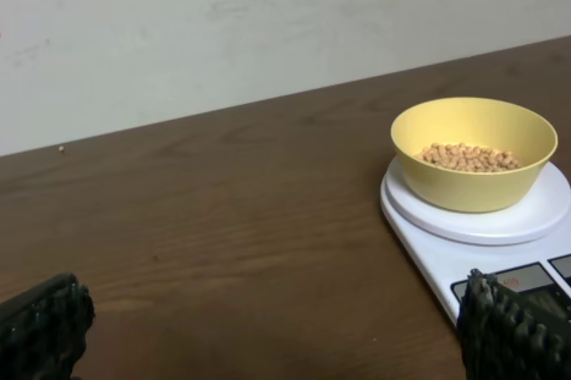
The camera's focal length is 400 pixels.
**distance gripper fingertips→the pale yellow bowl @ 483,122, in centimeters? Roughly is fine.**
32 centimeters.

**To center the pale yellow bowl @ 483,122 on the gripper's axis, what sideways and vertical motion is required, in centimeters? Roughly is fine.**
Right by 18 centimeters; down by 5 centimeters.

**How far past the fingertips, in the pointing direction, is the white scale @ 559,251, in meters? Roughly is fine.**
0.15 meters.

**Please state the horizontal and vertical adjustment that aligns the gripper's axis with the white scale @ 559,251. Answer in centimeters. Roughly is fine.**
Right by 20 centimeters; down by 11 centimeters.

